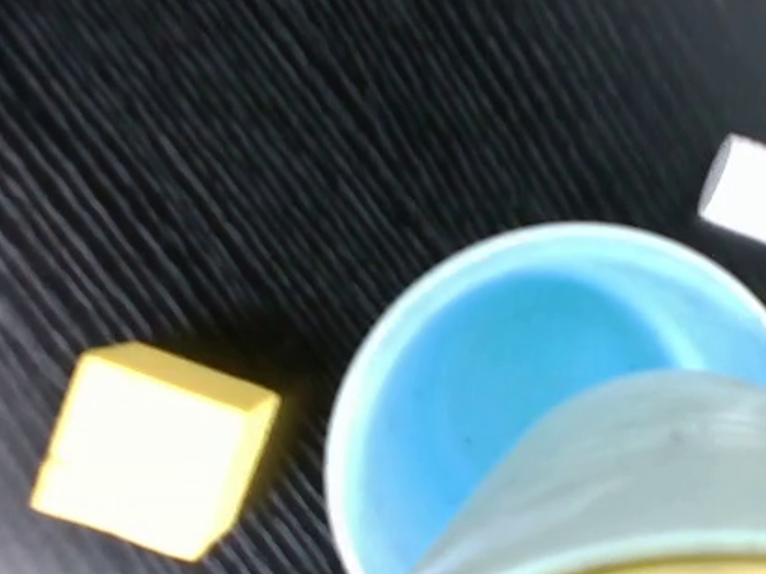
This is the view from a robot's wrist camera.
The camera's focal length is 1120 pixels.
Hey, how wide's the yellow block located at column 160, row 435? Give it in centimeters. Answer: 4 cm
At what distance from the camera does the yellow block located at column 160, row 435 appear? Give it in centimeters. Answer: 25 cm
